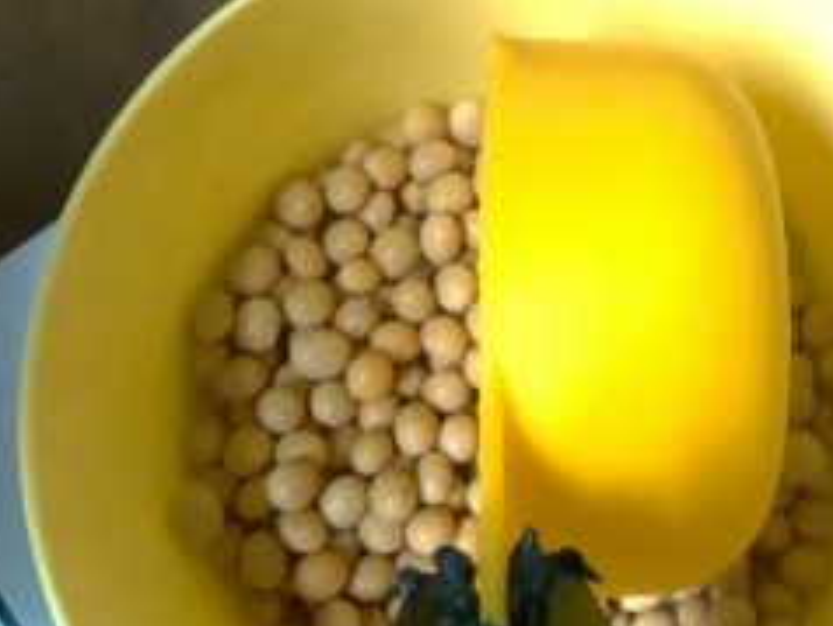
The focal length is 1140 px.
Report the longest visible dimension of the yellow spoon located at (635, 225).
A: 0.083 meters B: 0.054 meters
B: 0.054 meters

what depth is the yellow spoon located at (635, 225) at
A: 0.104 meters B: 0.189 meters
A: 0.104 meters

